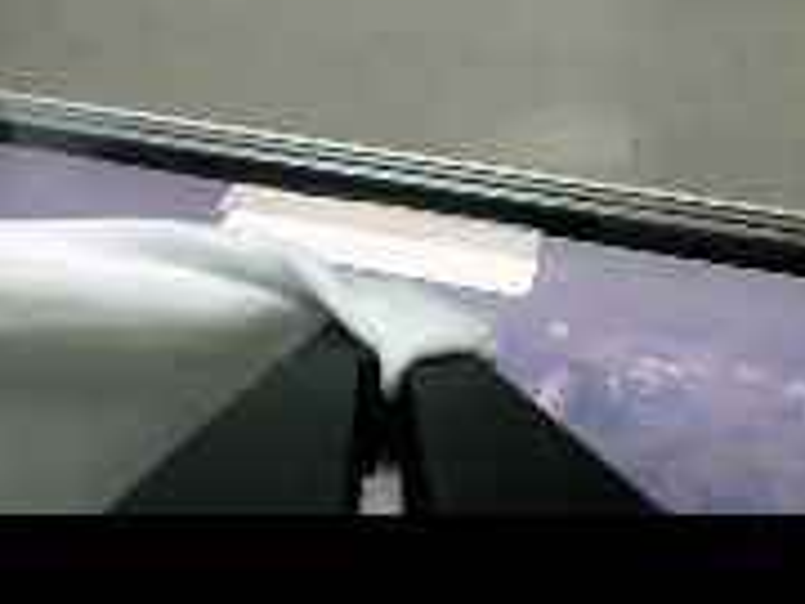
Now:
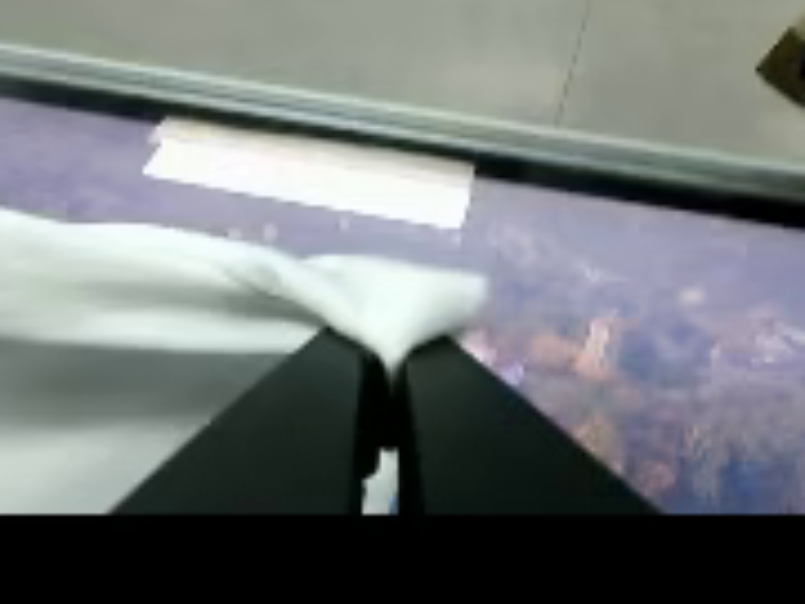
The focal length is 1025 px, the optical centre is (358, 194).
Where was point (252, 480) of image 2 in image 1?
on the gripper
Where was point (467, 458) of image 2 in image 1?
on the gripper
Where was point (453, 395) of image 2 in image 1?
on the gripper
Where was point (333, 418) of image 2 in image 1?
on the gripper
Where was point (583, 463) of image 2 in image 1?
on the gripper
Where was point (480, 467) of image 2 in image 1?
on the gripper
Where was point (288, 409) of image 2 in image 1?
on the gripper
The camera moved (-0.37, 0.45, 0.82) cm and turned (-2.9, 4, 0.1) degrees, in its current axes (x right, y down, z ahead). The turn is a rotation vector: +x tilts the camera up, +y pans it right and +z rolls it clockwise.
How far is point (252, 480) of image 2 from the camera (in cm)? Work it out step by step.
Same point in image 1: it moves with the camera, so can't triangulate
Estimated depth: about 10.1 cm
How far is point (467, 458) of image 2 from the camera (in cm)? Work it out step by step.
Same point in image 1: it moves with the camera, so can't triangulate
Estimated depth: about 10.9 cm
